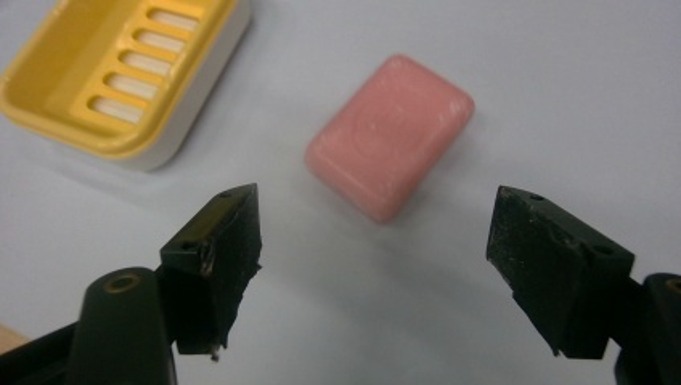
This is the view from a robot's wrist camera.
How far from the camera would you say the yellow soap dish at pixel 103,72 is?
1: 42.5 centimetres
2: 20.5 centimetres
2
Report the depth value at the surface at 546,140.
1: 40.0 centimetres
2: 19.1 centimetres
2
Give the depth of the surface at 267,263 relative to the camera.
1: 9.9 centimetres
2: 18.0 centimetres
2
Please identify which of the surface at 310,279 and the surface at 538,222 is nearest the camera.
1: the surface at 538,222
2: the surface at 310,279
1
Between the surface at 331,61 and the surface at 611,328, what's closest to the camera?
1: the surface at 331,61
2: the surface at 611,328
2
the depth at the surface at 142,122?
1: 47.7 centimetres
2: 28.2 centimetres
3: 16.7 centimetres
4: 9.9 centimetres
3
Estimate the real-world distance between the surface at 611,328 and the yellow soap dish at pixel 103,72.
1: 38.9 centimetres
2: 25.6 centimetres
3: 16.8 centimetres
2
